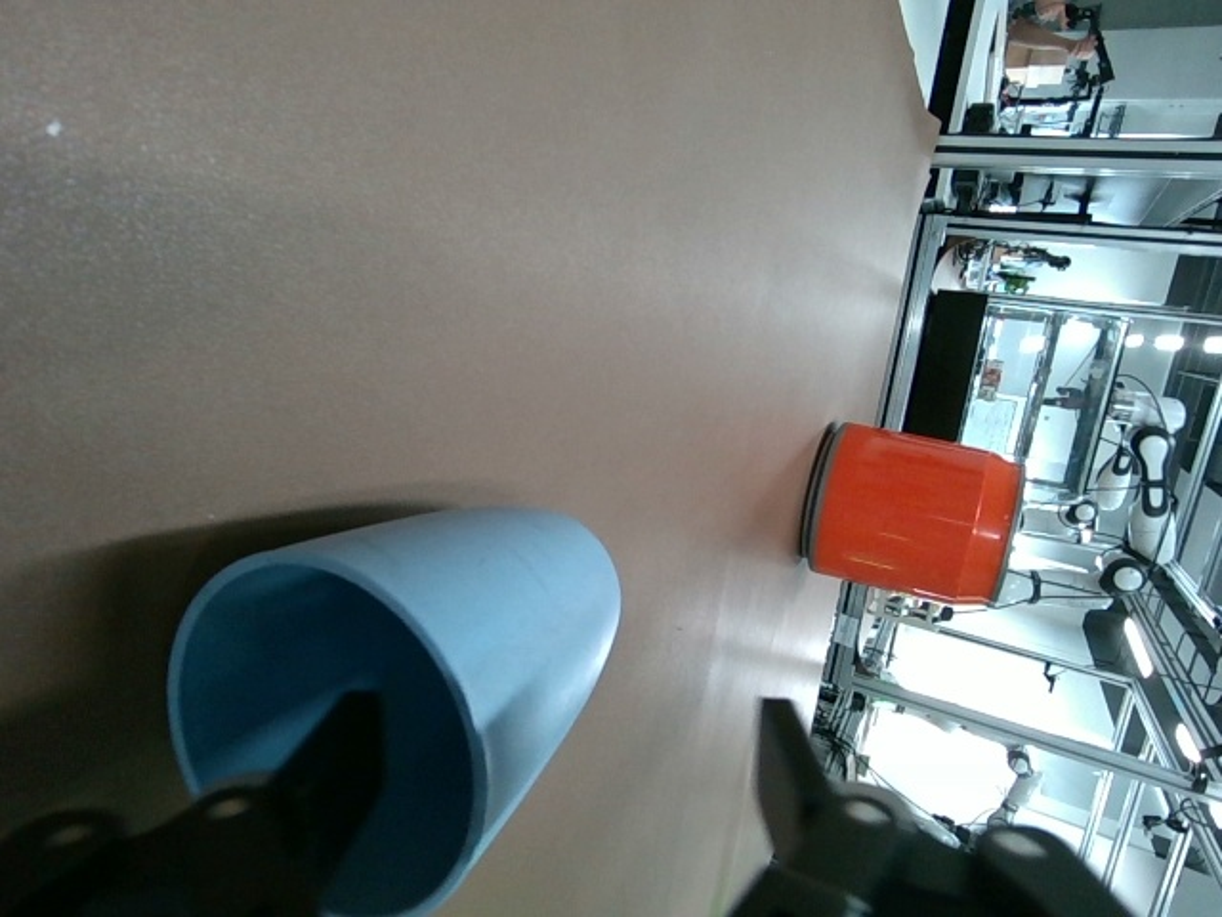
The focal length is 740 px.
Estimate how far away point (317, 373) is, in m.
0.173
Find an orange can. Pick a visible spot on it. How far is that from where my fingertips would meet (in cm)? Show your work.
Where the fingertips would meet: at (570, 746), depth ≈ 16.4 cm
Orange can: at (909, 514), depth ≈ 76.3 cm
Ahead = object depth - fingertip depth = 76.3 - 16.4 = 59.9 cm
Right of the fingertips ≈ 31.3 cm
Down from the fingertips ≈ -1.3 cm
Total distance = √(ahead² + right² + down²) = √(59.9² + 31.3² + (-1.3)²) = 67.6 cm
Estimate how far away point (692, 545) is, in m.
0.462
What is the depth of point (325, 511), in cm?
18.3
